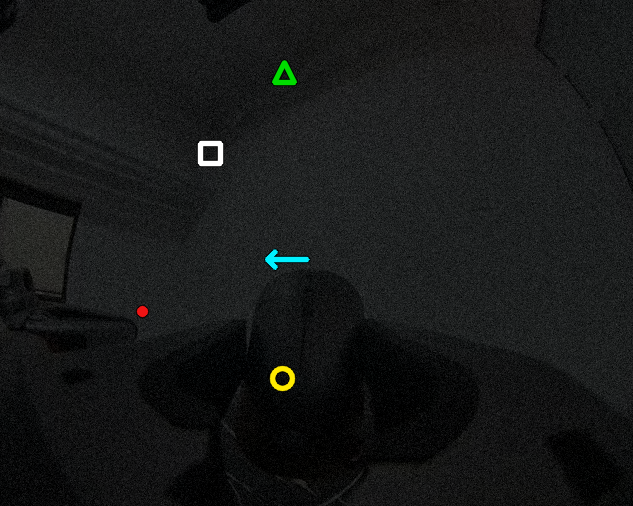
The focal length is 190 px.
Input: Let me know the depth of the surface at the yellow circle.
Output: 0.08 m
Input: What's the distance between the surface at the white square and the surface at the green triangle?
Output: 1.22 m
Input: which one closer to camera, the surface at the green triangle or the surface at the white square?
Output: the surface at the green triangle
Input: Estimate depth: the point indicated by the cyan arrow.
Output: 1.13 m
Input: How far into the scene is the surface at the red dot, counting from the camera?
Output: 1.25 m
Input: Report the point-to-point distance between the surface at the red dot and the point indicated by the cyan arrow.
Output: 1.29 m
